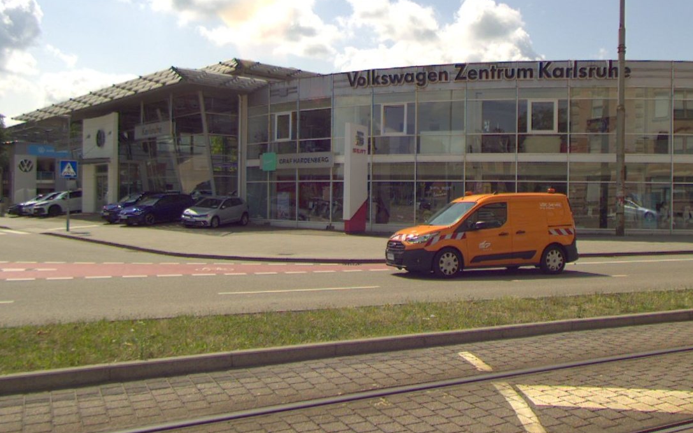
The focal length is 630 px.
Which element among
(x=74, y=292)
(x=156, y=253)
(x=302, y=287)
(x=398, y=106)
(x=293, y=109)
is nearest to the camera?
(x=74, y=292)

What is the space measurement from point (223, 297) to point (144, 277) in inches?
121

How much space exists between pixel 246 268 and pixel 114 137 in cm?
2792

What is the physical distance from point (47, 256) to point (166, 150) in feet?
83.9

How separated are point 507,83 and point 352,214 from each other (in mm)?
8870

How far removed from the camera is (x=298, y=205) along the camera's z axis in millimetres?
32621

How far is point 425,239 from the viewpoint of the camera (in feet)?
44.0

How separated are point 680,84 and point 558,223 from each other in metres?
17.2

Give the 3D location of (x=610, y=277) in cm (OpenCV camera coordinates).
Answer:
(523, 115, 1237)

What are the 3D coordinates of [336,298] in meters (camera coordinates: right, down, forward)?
(-0.15, 1.21, 9.67)

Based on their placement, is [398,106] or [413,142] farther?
[398,106]

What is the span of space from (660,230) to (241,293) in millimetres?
20899

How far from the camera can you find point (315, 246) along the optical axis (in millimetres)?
20320

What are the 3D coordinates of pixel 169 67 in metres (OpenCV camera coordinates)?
(-8.52, -6.86, 29.98)

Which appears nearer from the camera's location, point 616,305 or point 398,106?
point 616,305

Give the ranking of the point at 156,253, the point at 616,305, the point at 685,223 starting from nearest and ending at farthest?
1. the point at 616,305
2. the point at 156,253
3. the point at 685,223

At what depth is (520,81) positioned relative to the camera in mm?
26846

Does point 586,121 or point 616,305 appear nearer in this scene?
point 616,305

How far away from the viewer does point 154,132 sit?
41.3 meters

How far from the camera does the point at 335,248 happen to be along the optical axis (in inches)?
761

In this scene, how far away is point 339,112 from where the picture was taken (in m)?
30.6

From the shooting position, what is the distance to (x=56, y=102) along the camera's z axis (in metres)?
42.5

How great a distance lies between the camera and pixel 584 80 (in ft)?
86.8
